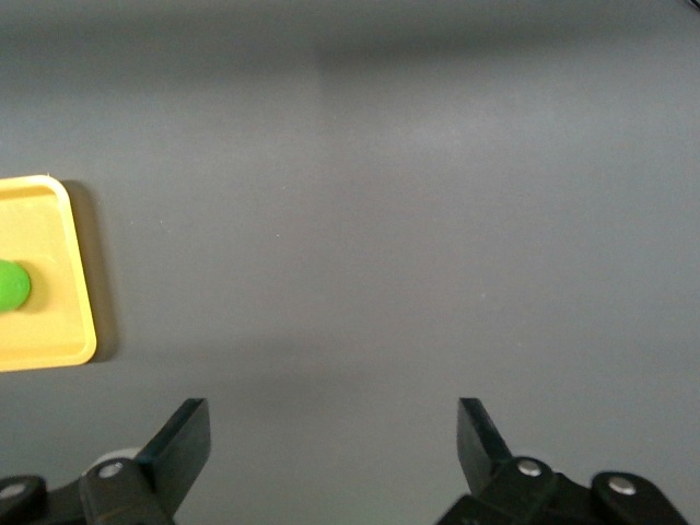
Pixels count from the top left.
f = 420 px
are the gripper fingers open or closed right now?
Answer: The gripper fingers are open, with a wide gap between them.
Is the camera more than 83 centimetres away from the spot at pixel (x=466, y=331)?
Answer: no
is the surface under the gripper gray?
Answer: Yes, it's gray.
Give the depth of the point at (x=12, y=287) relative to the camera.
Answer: Close to 57.3 centimetres.
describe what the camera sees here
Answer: A plain gray surface with a yellow tray holding a round green object at the left edge, and two black gripper fingers at the bottom.
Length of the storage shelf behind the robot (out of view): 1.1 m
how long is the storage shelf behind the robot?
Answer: The storage shelf is 1.1 m long.
